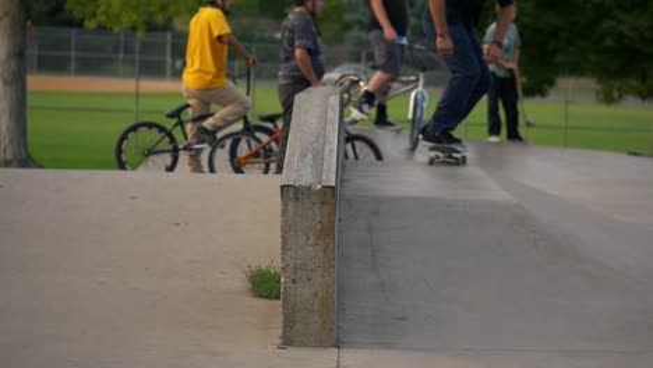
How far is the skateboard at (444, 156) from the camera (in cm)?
1153.9
